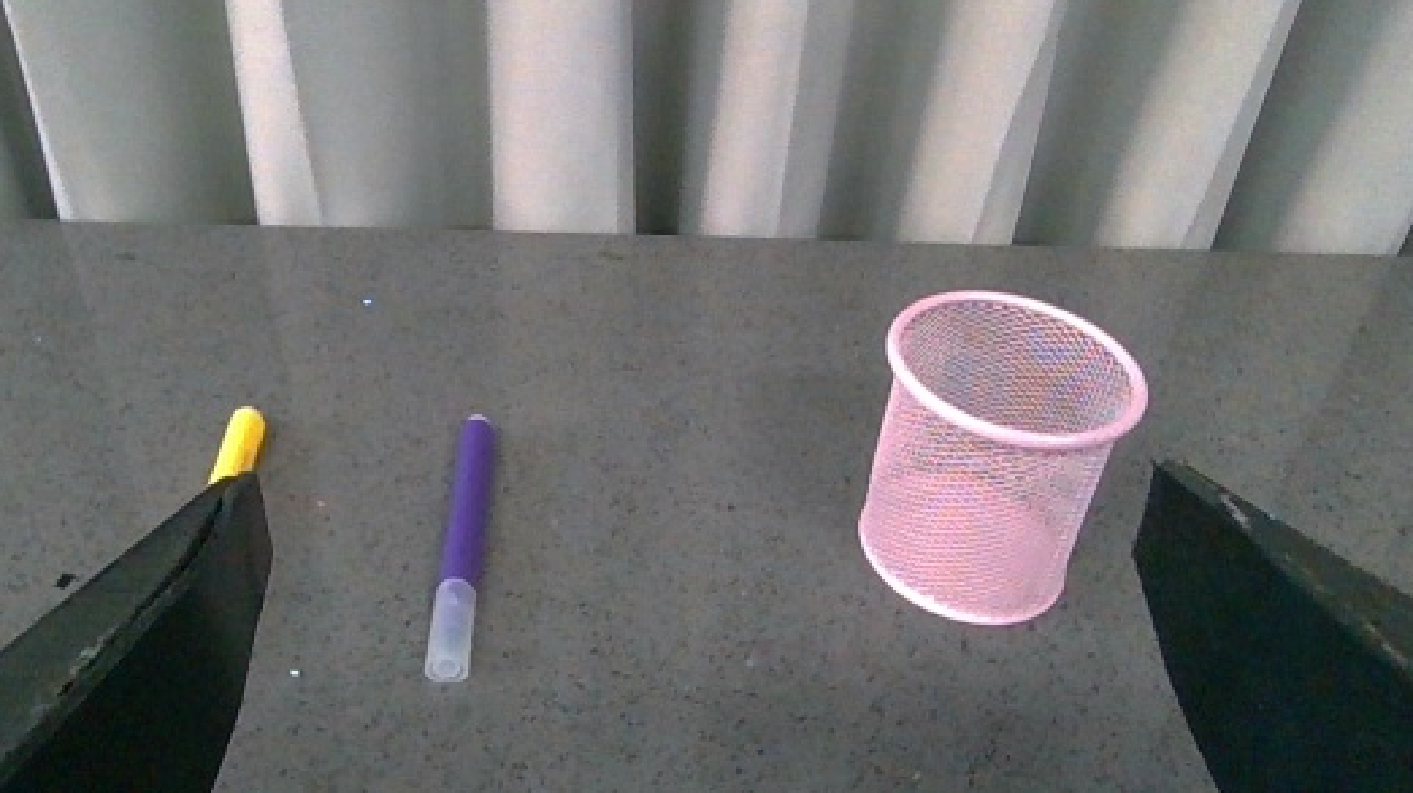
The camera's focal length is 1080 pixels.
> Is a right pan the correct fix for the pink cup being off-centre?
yes
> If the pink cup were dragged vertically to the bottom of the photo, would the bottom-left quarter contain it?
no
